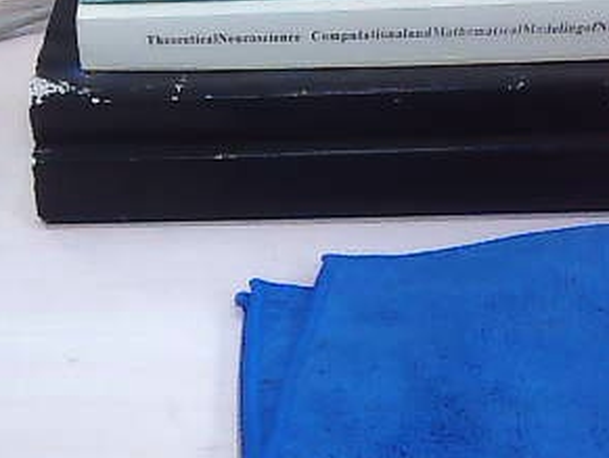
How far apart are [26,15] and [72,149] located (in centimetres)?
22.3

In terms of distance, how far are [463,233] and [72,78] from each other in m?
0.162

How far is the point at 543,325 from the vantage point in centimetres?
28.8

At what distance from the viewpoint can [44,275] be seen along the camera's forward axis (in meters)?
0.341

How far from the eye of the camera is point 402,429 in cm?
25.6

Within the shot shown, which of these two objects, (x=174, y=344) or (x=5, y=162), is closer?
(x=174, y=344)

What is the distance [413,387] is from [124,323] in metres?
0.104

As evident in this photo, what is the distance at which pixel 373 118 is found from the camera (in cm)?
37.5

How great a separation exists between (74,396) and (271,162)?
12.7cm

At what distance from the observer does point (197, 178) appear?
0.368m

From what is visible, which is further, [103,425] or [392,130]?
[392,130]

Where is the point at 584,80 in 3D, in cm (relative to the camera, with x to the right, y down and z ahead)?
(10.3, -5.4, 38.1)

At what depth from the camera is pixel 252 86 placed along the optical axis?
371mm

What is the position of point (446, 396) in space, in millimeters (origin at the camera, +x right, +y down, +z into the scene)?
(39, 46, 265)

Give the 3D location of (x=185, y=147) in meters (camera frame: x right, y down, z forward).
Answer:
(-0.046, -0.031, 0.368)

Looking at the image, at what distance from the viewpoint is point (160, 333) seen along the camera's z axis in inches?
12.42

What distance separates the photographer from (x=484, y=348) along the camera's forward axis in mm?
281

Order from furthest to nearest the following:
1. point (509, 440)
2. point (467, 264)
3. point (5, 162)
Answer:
point (5, 162), point (467, 264), point (509, 440)

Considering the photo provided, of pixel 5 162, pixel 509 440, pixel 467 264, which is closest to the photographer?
pixel 509 440

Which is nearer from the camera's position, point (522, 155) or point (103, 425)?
point (103, 425)

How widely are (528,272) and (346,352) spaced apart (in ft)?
0.213

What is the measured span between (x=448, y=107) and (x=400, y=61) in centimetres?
2.8

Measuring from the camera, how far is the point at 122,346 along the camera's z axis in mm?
309
